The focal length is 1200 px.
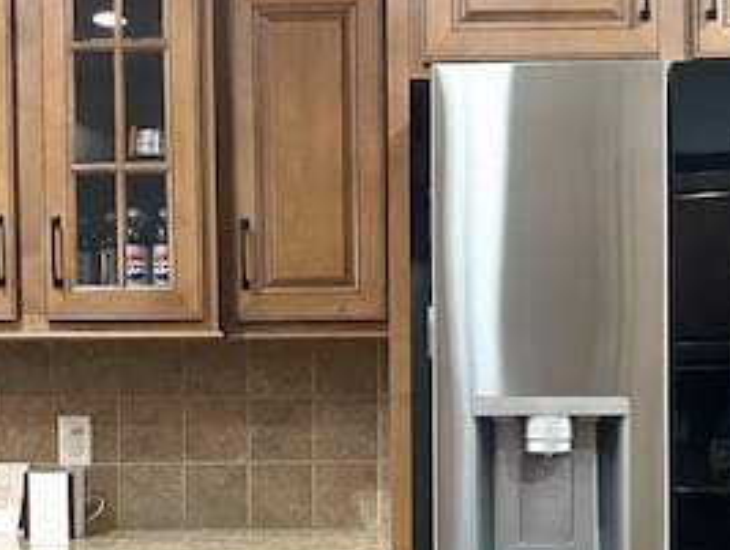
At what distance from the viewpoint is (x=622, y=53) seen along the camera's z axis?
225 centimetres

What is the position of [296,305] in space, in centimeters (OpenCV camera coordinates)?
(-15, 7, 260)

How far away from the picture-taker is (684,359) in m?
2.02

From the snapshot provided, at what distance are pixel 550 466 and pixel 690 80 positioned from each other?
688 mm

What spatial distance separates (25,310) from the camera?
8.44ft

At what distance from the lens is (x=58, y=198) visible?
8.40 feet

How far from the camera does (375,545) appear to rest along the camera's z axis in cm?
250

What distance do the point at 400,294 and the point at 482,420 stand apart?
14.1 inches

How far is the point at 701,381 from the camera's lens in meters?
2.01

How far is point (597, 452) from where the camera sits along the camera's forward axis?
2.05 meters

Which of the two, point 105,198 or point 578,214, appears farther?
point 105,198

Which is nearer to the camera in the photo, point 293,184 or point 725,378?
point 725,378

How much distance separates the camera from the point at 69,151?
256 centimetres

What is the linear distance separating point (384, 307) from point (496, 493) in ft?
2.13

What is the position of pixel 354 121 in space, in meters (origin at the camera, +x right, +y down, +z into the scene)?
(-0.02, -0.32, 2.61)

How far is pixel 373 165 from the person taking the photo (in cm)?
259

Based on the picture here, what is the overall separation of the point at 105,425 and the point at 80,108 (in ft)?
2.55

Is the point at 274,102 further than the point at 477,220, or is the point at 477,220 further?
the point at 274,102

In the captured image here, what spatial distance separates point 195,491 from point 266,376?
33 centimetres

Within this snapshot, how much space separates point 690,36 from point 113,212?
1.21 m

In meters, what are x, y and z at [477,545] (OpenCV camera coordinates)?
(0.19, 0.46, 2.02)
